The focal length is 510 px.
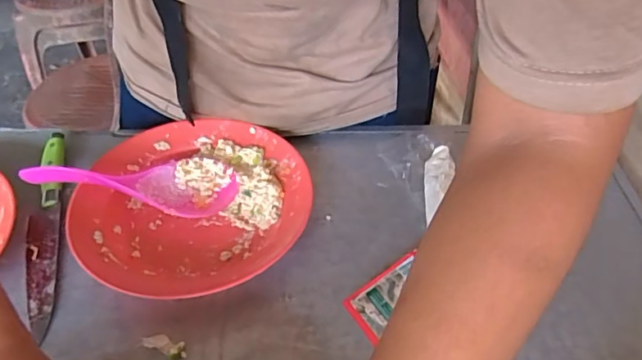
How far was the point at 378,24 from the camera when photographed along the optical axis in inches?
18.94

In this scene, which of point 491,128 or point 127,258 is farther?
point 127,258

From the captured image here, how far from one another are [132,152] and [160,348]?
0.685 ft

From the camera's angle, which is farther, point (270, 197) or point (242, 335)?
point (270, 197)

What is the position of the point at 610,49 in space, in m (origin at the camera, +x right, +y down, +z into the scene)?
(0.132, -0.059, 0.231)

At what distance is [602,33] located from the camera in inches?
9.03

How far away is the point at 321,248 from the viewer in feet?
1.512

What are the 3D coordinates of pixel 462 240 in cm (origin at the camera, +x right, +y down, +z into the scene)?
(7.0, 3.0, 25.2)

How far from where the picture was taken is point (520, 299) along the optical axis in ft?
0.778

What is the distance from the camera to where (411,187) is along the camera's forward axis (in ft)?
1.653

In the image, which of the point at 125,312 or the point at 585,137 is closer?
the point at 585,137

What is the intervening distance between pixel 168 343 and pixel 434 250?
23.4 cm

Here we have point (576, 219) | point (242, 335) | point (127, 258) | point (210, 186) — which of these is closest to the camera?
point (576, 219)

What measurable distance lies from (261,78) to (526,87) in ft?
1.025

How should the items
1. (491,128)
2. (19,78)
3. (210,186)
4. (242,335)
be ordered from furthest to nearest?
1. (19,78)
2. (210,186)
3. (242,335)
4. (491,128)

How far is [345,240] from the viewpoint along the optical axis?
46.6cm

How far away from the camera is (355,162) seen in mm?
535

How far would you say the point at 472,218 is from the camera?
0.844 feet

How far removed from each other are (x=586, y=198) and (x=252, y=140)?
342 mm

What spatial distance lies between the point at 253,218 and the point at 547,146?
292mm

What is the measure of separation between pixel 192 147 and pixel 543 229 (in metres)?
0.377

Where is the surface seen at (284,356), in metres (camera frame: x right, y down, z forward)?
(-0.028, 0.135, 0.389)

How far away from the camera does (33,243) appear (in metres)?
0.460
